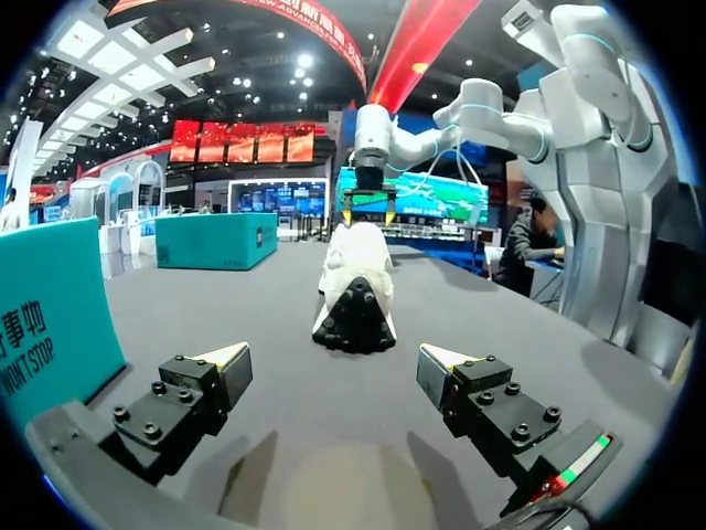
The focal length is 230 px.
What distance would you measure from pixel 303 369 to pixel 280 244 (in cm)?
89.7

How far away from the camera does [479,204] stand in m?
2.602

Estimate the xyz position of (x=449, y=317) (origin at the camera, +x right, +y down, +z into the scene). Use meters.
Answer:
(0.152, 0.077, 0.312)

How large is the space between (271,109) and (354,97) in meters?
2.183

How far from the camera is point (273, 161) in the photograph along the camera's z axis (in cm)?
557.0

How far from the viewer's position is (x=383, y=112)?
0.553 metres

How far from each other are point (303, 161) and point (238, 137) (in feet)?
6.674

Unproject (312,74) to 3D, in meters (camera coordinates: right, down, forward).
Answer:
(-0.788, -4.570, 4.214)

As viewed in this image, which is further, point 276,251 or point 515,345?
point 276,251

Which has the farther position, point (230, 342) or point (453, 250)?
point (453, 250)

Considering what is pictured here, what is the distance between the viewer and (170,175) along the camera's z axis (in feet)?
16.843

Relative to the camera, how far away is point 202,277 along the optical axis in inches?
17.83

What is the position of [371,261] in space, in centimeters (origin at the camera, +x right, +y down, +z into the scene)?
(2.4, -0.3, 22.0)

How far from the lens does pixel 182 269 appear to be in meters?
0.504

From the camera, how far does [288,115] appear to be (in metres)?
5.095

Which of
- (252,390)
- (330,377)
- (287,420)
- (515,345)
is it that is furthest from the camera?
(515,345)

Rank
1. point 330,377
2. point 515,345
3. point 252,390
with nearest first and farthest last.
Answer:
point 252,390 < point 330,377 < point 515,345

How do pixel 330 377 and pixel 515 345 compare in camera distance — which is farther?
pixel 515 345

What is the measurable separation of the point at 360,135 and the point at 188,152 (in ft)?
23.222

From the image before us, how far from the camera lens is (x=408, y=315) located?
322 millimetres

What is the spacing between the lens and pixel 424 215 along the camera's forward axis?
2.705m

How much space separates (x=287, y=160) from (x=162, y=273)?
5.936 metres

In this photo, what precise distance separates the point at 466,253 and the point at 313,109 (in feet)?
16.836
